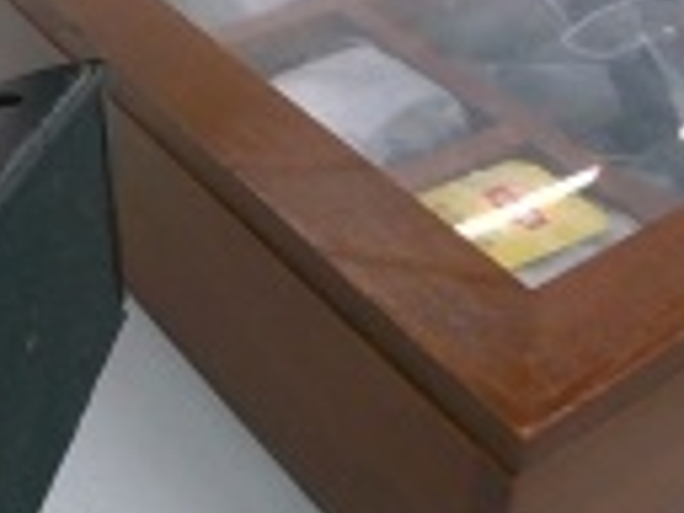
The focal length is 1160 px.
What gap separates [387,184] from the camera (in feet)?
0.697

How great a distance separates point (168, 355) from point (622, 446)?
0.108 m

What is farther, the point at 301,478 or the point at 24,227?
the point at 301,478

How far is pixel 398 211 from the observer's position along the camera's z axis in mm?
206

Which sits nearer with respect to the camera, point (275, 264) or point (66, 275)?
point (66, 275)

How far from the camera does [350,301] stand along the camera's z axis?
0.193 meters

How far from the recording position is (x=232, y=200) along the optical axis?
21.4 centimetres

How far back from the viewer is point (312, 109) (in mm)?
239

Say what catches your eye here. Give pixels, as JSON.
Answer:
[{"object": "glass lid", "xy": [606, 24]}]

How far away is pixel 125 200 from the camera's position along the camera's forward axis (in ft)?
0.836

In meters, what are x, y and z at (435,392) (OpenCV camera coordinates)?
(0.015, 0.021, 0.182)

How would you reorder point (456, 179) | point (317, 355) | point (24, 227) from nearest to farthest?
1. point (24, 227)
2. point (317, 355)
3. point (456, 179)

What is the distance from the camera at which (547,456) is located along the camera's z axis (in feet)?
0.571

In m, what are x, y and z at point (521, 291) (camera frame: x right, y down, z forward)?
(0.029, 0.005, 0.191)

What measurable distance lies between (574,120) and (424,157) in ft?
0.119

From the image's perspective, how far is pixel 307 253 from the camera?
7.85 inches

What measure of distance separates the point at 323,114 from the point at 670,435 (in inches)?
3.65

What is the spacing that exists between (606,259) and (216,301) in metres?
0.078
